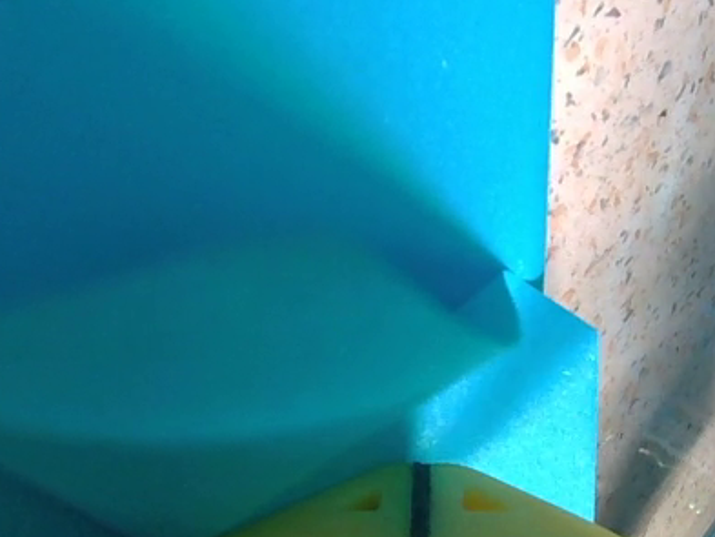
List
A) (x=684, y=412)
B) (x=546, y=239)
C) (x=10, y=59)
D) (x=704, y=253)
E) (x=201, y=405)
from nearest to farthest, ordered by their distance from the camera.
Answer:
(x=10, y=59), (x=201, y=405), (x=546, y=239), (x=704, y=253), (x=684, y=412)

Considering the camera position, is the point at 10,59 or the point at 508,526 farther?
the point at 508,526

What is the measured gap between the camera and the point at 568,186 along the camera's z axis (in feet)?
0.313

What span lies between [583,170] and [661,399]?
0.105 m

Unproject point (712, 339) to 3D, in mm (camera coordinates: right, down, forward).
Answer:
(99, 20, 191)

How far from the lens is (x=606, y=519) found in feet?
0.614

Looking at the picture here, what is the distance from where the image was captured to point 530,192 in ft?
0.283

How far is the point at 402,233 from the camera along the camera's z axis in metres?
0.073

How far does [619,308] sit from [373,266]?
0.075 m

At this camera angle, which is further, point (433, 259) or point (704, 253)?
point (704, 253)

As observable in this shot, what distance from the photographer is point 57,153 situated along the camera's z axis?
0.046 meters

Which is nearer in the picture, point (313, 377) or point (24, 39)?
point (24, 39)

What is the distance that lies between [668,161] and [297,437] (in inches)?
3.20

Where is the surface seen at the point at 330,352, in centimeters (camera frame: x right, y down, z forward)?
(-0.3, 0.8, 7.2)

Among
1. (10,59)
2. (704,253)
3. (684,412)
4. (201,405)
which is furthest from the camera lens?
(684,412)

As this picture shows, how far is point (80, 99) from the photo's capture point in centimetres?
4.5

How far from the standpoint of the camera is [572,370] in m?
0.102

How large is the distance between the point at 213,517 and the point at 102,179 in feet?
0.124

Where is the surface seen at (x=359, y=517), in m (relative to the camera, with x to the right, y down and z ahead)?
(0.000, 0.026, 0.076)

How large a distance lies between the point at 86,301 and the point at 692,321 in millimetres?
156

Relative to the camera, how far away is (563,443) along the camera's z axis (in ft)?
0.356

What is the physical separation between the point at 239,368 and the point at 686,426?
0.618 feet

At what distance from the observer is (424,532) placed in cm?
7.2
